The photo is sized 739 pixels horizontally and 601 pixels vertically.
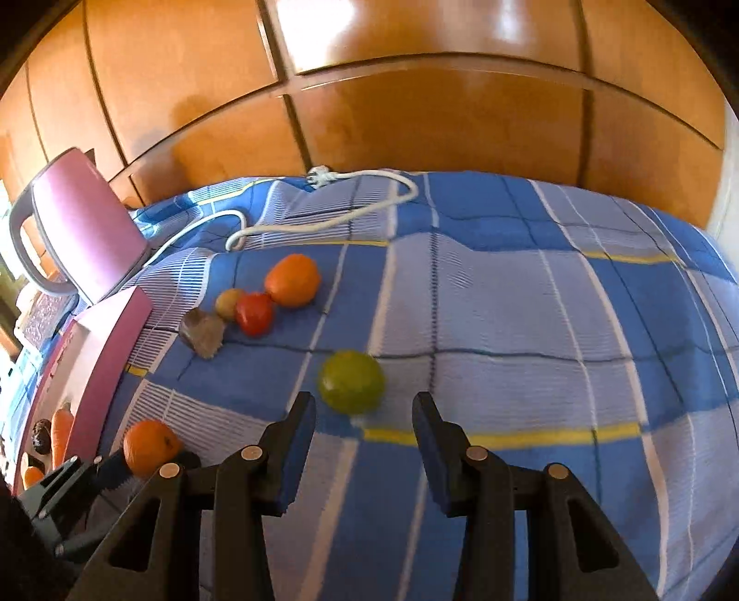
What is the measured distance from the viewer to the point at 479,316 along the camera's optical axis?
16.5cm

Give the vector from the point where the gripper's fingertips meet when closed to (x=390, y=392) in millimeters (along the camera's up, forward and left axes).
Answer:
(0, 17, -13)

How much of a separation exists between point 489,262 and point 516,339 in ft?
0.237

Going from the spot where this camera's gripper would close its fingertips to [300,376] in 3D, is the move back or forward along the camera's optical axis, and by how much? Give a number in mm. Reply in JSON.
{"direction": "forward", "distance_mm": 35}

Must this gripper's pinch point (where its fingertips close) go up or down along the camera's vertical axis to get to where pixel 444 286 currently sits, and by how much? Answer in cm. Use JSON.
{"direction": "up", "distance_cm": 6.1}

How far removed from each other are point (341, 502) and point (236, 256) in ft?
0.727

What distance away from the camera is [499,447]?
0.114 m

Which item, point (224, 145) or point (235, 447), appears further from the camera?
point (224, 145)

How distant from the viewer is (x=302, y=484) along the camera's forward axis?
12.0 cm

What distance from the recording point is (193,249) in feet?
0.868

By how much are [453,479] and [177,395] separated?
0.184 meters

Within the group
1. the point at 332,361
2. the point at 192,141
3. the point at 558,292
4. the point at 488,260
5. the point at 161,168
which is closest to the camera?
the point at 332,361

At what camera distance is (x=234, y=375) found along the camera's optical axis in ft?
0.564

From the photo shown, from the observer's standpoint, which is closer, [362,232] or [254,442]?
[254,442]

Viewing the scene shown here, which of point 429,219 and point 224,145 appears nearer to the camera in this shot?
point 429,219

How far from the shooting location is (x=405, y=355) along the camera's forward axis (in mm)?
158

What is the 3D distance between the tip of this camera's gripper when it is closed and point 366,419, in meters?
0.016

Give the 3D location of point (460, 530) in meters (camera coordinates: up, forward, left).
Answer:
(-0.089, 0.092, -0.042)

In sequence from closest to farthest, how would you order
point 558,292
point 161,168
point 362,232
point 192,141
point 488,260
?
point 558,292 < point 488,260 < point 362,232 < point 192,141 < point 161,168

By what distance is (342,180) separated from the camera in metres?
0.332

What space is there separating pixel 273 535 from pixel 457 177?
1.183 ft

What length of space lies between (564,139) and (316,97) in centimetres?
32.7

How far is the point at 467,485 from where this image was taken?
66mm

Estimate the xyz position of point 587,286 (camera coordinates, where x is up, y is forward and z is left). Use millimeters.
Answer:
(27, 164, -169)

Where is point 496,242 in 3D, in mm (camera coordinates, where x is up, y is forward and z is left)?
(67, 212, -111)

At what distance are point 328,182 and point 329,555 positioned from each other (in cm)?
38.7

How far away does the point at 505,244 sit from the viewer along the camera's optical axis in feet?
0.682
